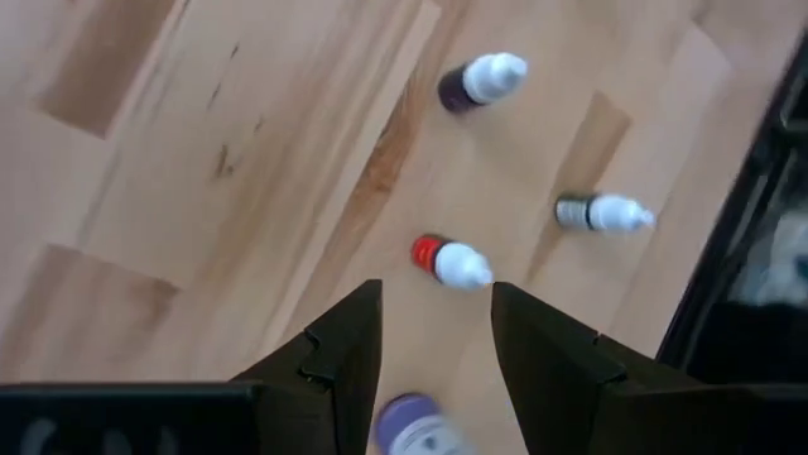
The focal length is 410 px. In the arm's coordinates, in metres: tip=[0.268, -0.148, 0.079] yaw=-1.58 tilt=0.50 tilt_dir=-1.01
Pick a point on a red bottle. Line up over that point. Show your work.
Red bottle: at (448, 260)
Spot straight below the gripper: (357, 261)
Gap right in the picture ≈ 0.026 m
Gap up in the picture ≈ 0.003 m
Picture right, in the arm's axes = (cos(yaw), sin(yaw)) = (cos(-1.58), sin(-1.58)) = (-0.009, -1.000)
Picture up, in the arm's axes = (-sin(yaw), cos(yaw)) = (1.000, -0.009)
Move = gap right × picture right + gap up × picture up = 0.026 × (-0.009, -1.000) + 0.003 × (1.000, -0.009) = (0.003, -0.026) m
Target = tip + move = (0.268, -0.148) + (0.003, -0.026) = (0.271, -0.174) m
Length of the move = √(0.003² + (-0.026)²) = 0.026 m
Lined up already (within 0.02 m)? 0.026 ≥ 0.02, so no
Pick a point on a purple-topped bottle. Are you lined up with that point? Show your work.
Purple-topped bottle: at (417, 431)
Spot straight below the gripper: (357, 261)
Gap right in the picture ≈ 0.020 m
Gap up in the picture ≈ -0.073 m
Picture right, in the arm's axes = (cos(yaw), sin(yaw)) = (cos(-1.58), sin(-1.58)) = (-0.009, -1.000)
Picture up, in the arm's axes = (-sin(yaw), cos(yaw)) = (1.000, -0.009)
Move = gap right × picture right + gap up × picture up = 0.020 × (-0.009, -1.000) + (-0.073) × (1.000, -0.009) = (-0.073, -0.019) m
Target = tip + move = (0.268, -0.148) + (-0.073, -0.019) = (0.195, -0.167) m
Length of the move = √((-0.073)² + (-0.019)²) = 0.075 m
Lined up (within 0.02 m)? 0.075 ≥ 0.02, so no
